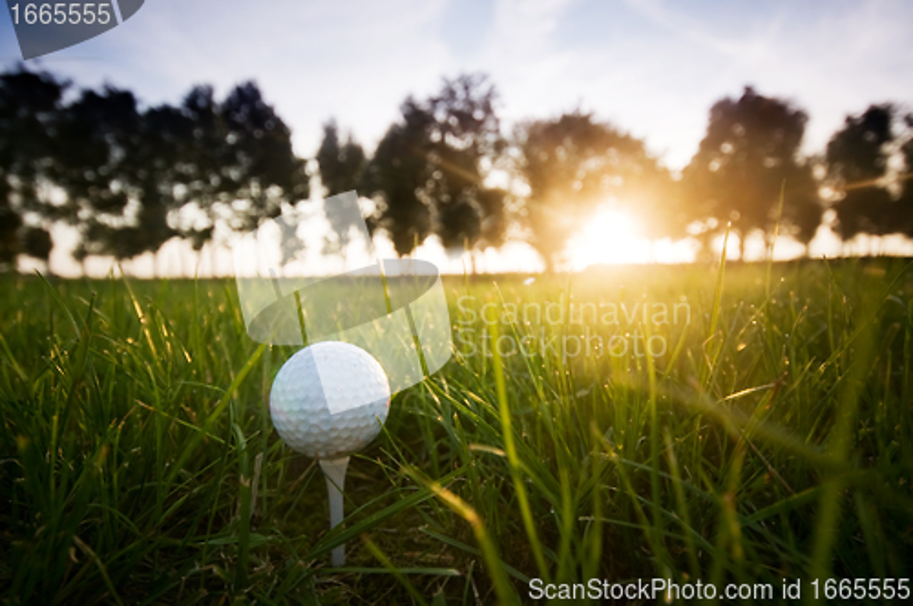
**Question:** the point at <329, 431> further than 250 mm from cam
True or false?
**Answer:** false

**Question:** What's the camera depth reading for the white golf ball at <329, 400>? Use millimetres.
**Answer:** 173 mm

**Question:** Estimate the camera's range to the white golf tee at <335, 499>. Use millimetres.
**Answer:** 173 mm

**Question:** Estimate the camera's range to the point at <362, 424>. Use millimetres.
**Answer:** 175 mm

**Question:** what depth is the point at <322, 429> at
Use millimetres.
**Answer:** 169 mm

